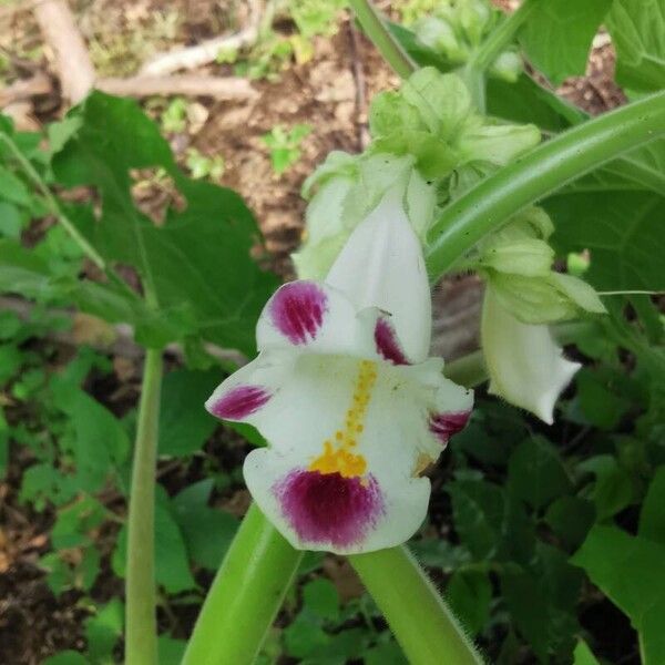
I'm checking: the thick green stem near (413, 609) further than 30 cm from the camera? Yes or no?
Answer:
no
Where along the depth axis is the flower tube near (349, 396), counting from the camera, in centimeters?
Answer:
22.1
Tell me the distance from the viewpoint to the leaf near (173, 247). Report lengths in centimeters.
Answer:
36.8
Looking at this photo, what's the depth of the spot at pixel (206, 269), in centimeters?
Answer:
36.9
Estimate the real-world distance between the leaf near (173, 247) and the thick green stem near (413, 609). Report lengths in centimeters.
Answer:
14.6
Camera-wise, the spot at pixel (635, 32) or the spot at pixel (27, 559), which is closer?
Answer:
spot at pixel (635, 32)
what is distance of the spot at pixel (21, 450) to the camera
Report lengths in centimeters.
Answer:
48.7
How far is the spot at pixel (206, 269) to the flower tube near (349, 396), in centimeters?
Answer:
15.3
